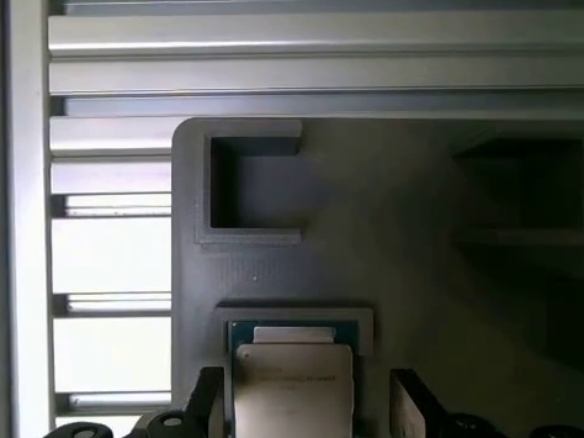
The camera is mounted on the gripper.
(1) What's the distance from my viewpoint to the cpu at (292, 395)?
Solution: 17.1 centimeters
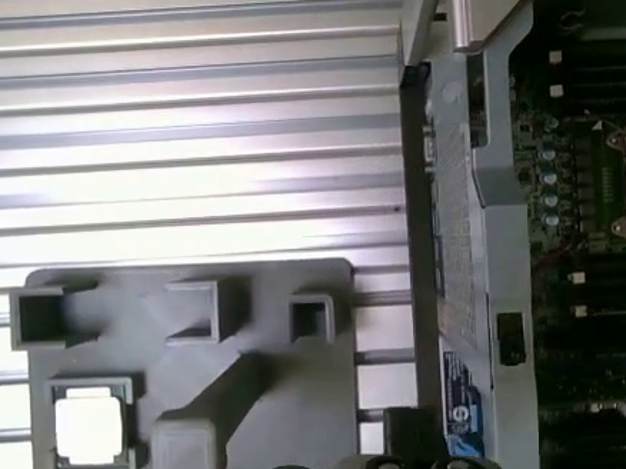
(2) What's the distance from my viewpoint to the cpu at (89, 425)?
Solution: 37.2 centimeters
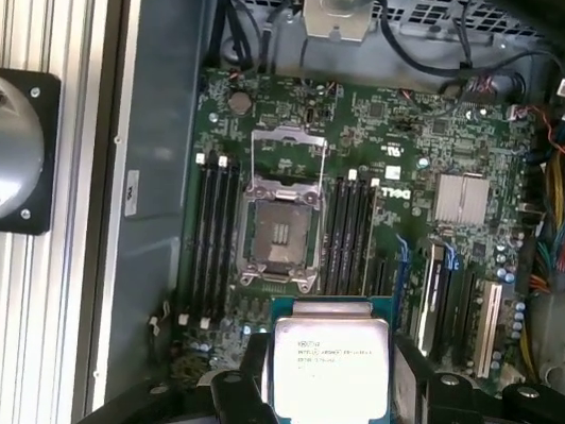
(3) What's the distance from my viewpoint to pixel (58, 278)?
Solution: 43.4 centimeters
